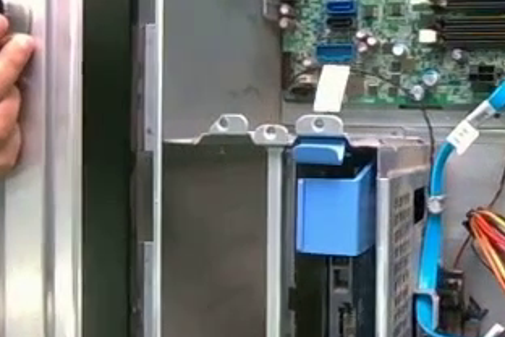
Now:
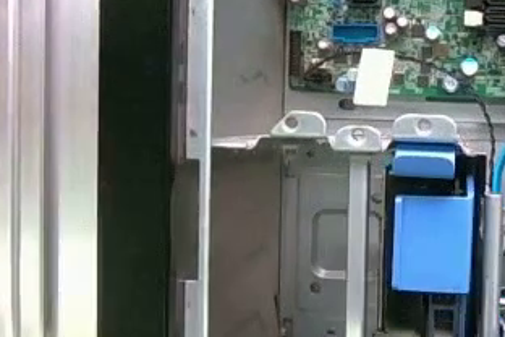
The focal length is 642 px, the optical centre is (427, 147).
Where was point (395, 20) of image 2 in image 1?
[366, 39]
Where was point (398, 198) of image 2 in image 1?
[301, 180]
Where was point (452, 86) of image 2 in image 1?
[418, 95]
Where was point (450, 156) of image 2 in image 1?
[338, 147]
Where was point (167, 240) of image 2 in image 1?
[128, 210]
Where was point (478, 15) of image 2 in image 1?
[432, 33]
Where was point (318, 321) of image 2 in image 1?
hidden
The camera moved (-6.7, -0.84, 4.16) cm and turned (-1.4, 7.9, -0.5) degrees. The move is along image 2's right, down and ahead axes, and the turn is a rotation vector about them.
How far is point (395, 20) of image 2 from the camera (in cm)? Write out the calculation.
In image 1: (366, 39)
Lens distortion: small
With the camera's turn undone = (366, 39) rotated by (1.4, -7.9, 0.5) degrees = (275, 19)
Disparity in x = 275 - 395 = -120 px
Pixels from centre = 275 - 427 = -152 px
Depth = (focal length · move right - pixels from centre · move ahead) / disparity = (642 · (-6.7) - (-152) · 4.16) / (-120) = (-4301.4 - (-632.32)) / (-120) = -3669.08 / (-120) = 30.6 cm
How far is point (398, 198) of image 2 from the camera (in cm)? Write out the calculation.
In image 1: (301, 180)
Lens distortion: small
With the camera's turn undone = (301, 180) rotated by (1.4, -7.9, 0.5) degrees = (206, 164)
Disparity in x = 206 - 398 = -192 px
Pixels from centre = 206 - 427 = -221 px
Depth = (focal length · move right - pixels from centre · move ahead) / disparity = (642 · (-6.7) - (-221) · 4.16) / (-192) = (-4301.4 - (-919.36)) / (-192) = -3382.04 / (-192) = 17.6 cm
